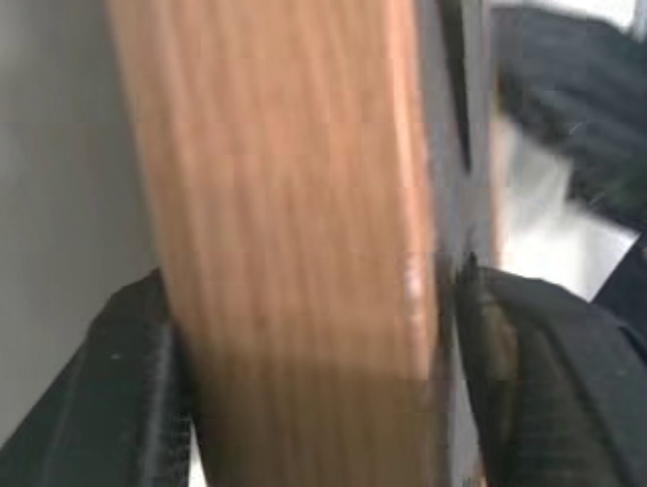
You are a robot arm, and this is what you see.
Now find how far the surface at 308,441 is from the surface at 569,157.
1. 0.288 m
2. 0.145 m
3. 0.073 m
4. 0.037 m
2. 0.145 m
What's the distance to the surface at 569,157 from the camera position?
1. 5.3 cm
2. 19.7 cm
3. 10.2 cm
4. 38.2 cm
2. 19.7 cm
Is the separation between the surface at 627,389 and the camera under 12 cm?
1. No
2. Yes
2. Yes
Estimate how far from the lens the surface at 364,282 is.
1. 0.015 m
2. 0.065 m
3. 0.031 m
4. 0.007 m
2. 0.065 m
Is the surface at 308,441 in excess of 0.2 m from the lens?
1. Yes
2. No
2. No
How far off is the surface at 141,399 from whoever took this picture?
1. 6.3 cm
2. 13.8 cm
1. 6.3 cm
